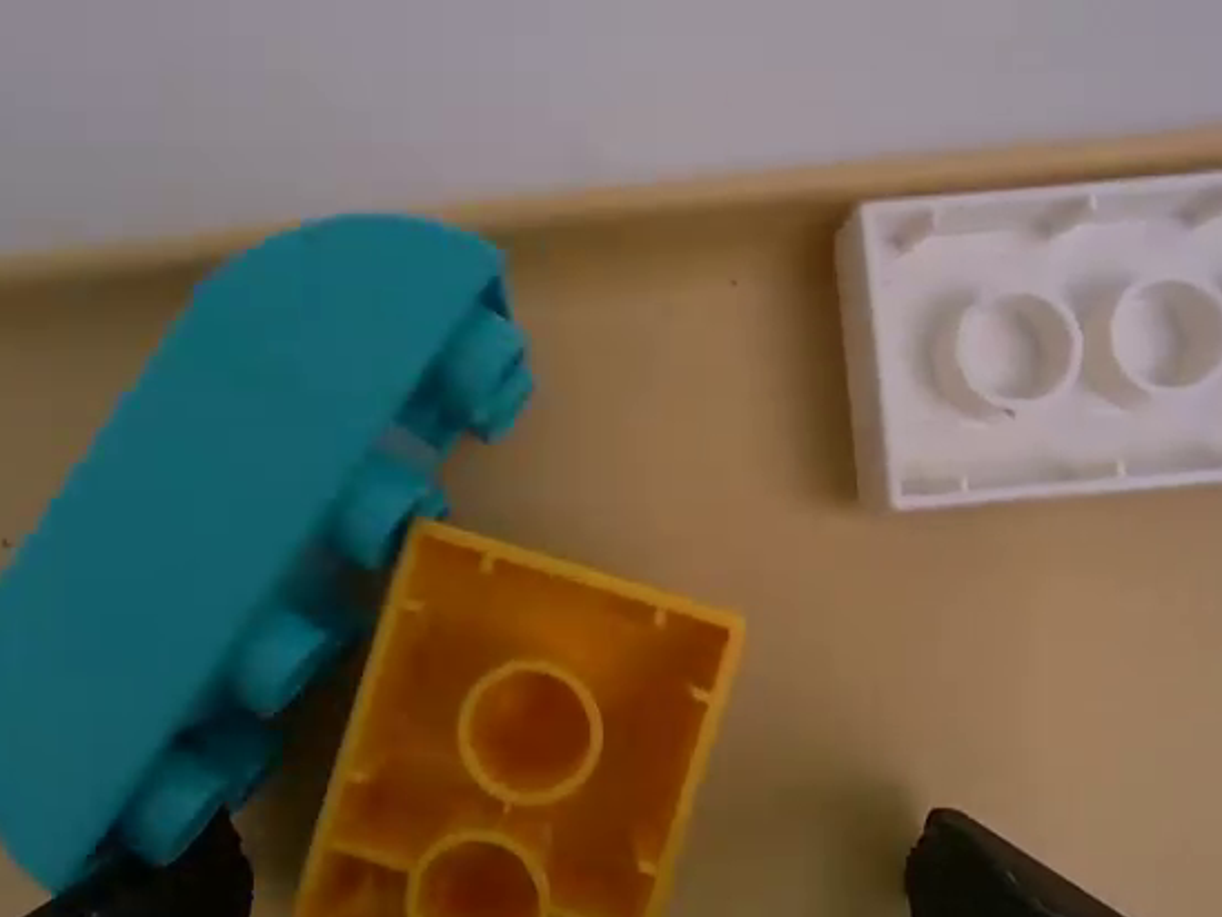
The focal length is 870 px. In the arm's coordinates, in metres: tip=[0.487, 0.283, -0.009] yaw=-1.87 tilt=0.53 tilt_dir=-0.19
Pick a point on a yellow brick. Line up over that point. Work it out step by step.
Yellow brick: at (595, 646)
Spot straight below the gripper: (573, 857)
Error right in the picture: about 0.003 m
Error up in the picture: about 0.024 m
Picture right, in the arm's axes = (cos(yaw), sin(yaw)) = (cos(-1.87), sin(-1.87)) = (-0.295, -0.956)
Picture up, in the arm's axes = (-sin(yaw), cos(yaw)) = (0.956, -0.295)
Move = error right * picture right + error up * picture up = 0.003 * (-0.295, -0.956) + 0.024 * (0.956, -0.295) = (0.022, -0.010) m
New position = tip + move = (0.487, 0.283) + (0.022, -0.010) = (0.509, 0.273) m
Length of the move = sqrt(0.022^2 + (-0.010)^2) = 0.024 m
Lined up to begin with (within 0.02 m)? 0.024 >= 0.02, so no
